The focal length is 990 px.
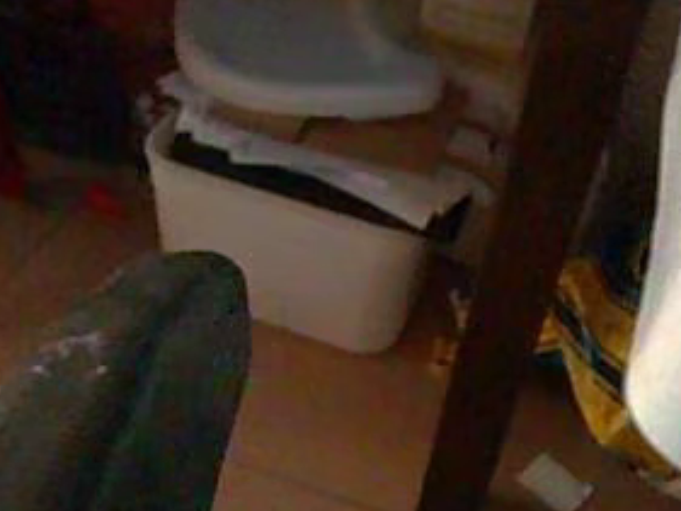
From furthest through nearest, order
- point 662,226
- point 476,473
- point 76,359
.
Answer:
point 476,473 > point 662,226 > point 76,359

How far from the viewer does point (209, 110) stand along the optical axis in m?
0.981

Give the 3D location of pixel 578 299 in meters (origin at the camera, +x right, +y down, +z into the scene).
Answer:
(0.226, 0.041, 0.923)

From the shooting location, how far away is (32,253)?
1168mm

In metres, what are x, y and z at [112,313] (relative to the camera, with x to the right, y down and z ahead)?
(-0.018, 0.005, 0.082)

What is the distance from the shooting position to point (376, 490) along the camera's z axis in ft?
3.170

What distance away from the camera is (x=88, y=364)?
0.244 feet

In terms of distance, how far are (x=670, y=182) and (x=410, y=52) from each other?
0.812 m

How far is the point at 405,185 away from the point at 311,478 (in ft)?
0.984

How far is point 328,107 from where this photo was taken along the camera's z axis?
0.972 m

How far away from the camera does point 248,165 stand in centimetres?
98.7

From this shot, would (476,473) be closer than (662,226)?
No

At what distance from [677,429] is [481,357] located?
0.585 metres

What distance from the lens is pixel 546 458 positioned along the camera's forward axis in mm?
996

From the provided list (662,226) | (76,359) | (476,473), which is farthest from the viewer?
(476,473)

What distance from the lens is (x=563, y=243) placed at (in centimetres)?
68.5

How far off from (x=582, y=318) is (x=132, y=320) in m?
0.872

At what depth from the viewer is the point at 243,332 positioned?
4.16 inches

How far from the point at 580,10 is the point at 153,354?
536 millimetres

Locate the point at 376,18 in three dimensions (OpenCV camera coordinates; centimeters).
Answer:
(4.1, -26.1, 108.3)

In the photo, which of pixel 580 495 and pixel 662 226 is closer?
pixel 662 226

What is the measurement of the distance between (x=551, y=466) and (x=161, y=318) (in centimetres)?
95.9

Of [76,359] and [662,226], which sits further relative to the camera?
[662,226]
